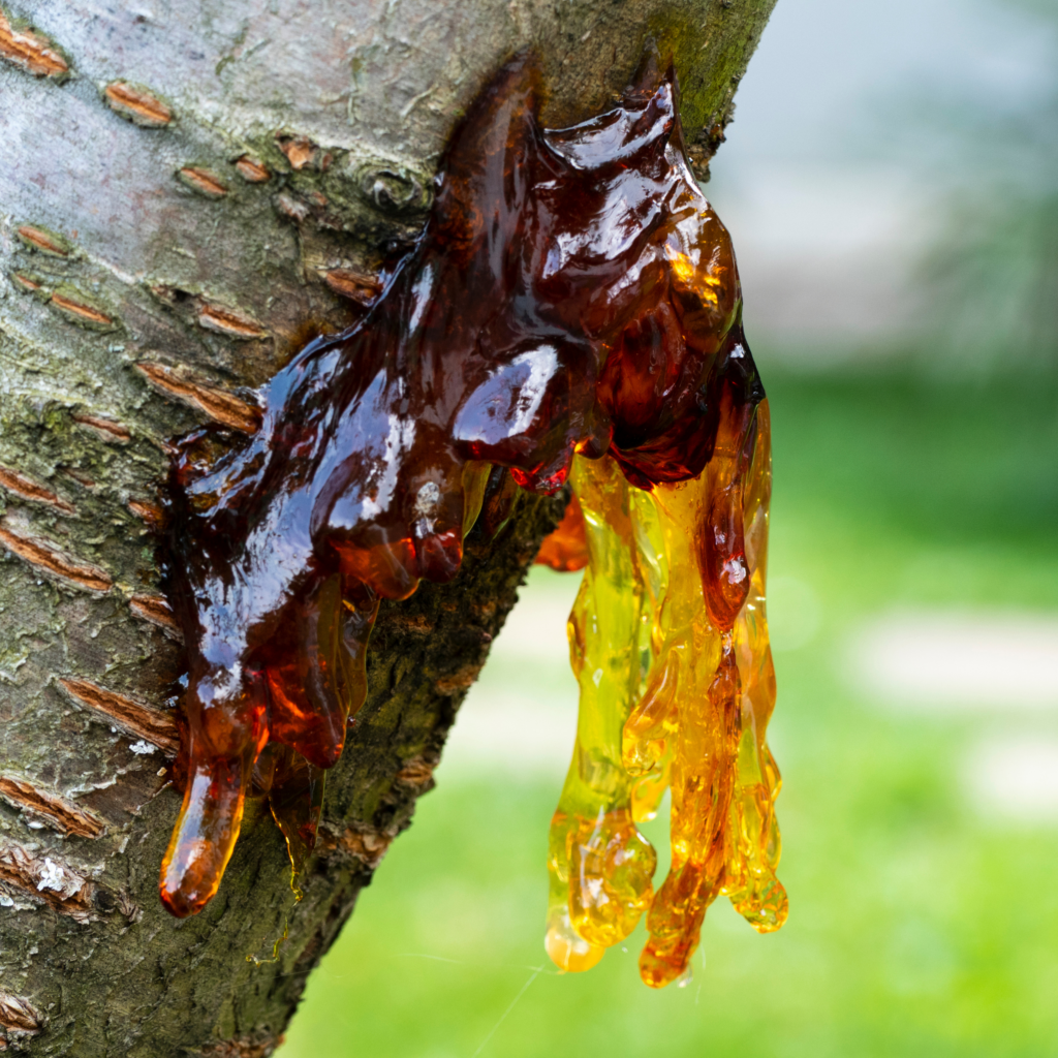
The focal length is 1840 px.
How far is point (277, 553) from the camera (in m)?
0.158
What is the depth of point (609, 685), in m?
0.208
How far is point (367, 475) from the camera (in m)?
0.156
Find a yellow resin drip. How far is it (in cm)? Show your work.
Position in the image: (670, 709)
Edge pixels: (649, 984), (724, 400)
Apparent span = √((724 - 649)² + (984 - 400)²) = 589 px
Physical span ≈ 6.2 cm
Depth = focal length · physical span / apparent span = 1840 · 6.2 / 589 = 19.4 cm
